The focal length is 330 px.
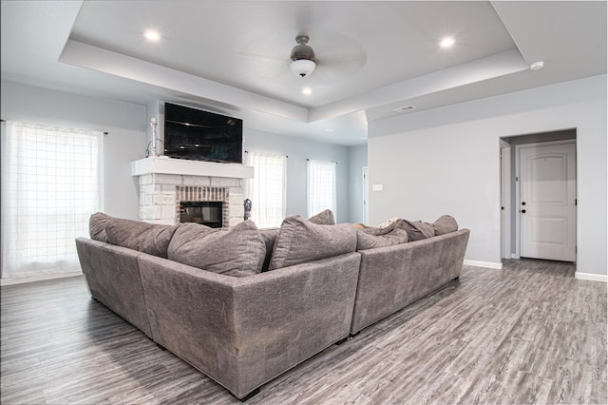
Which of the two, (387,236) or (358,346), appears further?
(387,236)

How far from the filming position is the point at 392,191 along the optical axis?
18.9 ft

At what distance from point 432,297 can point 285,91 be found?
367 cm

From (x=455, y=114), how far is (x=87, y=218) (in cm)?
546

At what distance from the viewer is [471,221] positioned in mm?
4887

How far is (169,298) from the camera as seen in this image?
1908 mm

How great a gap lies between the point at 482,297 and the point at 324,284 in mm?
2156

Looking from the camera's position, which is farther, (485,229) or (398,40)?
(485,229)

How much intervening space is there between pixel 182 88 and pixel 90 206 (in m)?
2.02

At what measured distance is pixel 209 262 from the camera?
5.88ft

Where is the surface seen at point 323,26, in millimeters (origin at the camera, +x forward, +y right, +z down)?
(3328, 196, -1770)

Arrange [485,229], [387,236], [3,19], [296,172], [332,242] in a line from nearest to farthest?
1. [3,19]
2. [332,242]
3. [387,236]
4. [485,229]
5. [296,172]

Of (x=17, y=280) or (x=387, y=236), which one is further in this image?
(x=17, y=280)

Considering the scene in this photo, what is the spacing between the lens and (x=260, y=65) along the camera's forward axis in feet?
14.0

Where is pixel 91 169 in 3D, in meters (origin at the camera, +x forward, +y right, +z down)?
(4.50, -2.88, -0.44)

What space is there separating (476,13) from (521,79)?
142cm

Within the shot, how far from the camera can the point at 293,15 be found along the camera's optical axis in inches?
124

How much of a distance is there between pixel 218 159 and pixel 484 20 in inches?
154

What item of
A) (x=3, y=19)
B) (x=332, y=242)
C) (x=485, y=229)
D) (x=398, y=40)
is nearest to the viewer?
(x=3, y=19)

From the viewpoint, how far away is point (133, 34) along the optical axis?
11.4 ft

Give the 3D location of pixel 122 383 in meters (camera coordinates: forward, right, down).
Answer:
(1.80, -0.99, 0.98)

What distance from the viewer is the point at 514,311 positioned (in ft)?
9.43

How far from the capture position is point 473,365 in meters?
1.99
